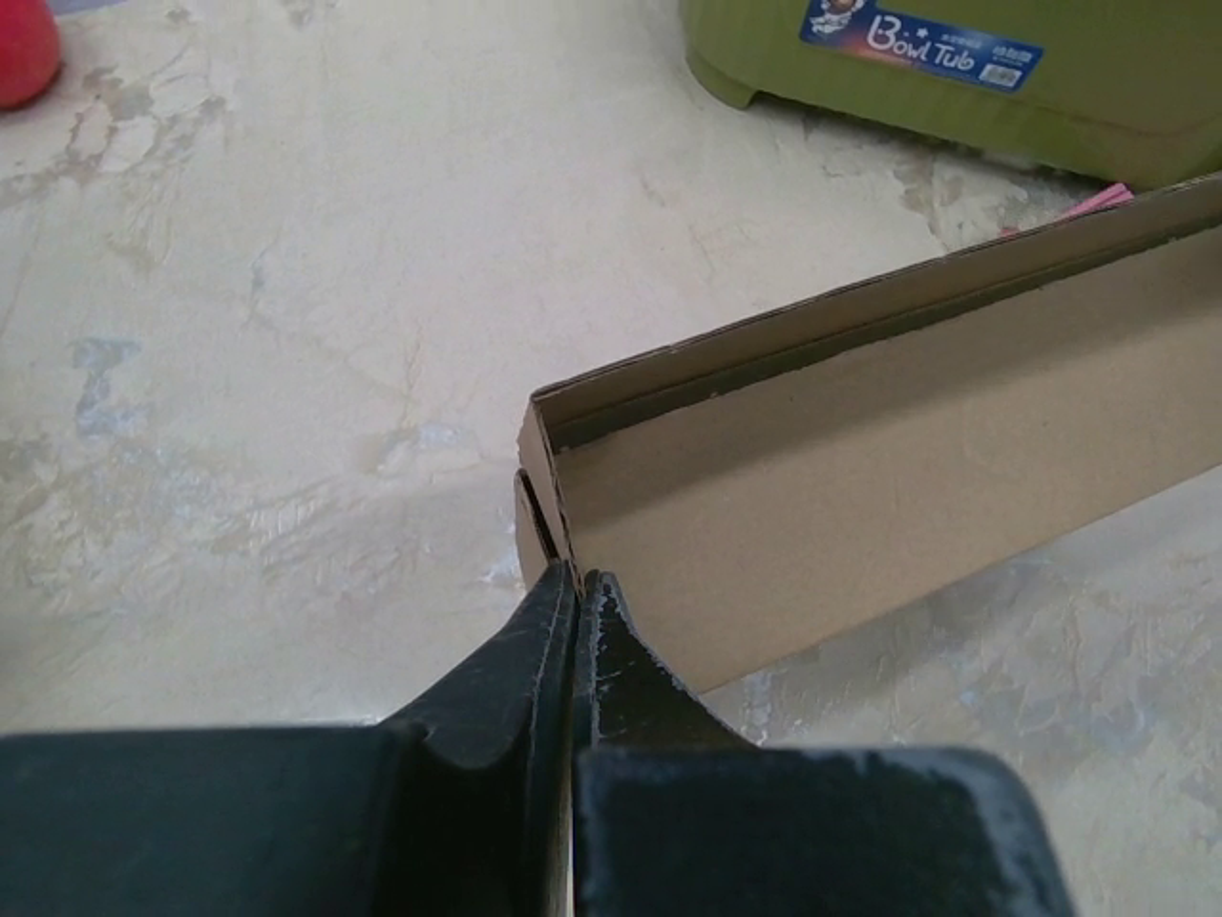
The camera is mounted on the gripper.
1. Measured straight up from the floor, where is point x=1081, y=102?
About 2.7 inches.
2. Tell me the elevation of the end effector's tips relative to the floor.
About 7.6 inches.
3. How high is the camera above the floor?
About 13.3 inches.
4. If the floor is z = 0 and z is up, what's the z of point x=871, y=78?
About 2.0 inches.
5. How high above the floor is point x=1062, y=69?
About 3.4 inches.
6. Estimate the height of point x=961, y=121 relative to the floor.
About 1.5 inches.
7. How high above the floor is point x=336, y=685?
About 0.0 inches.
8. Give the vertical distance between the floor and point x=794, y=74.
About 1.6 inches.
